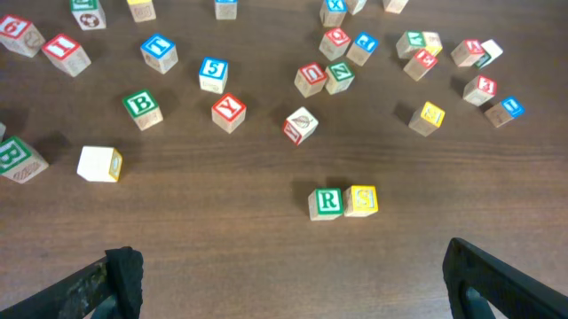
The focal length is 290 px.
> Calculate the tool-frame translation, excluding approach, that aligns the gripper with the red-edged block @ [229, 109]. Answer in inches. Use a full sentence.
Aligning the claw with the red-edged block @ [229, 109] in gripper coordinates takes 2.6 inches left and 1.0 inches down.
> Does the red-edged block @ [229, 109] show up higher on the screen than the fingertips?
Yes.
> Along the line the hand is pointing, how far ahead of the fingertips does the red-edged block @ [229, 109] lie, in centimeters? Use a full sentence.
The axial distance from the jaws to the red-edged block @ [229, 109] is 26.5 centimeters.
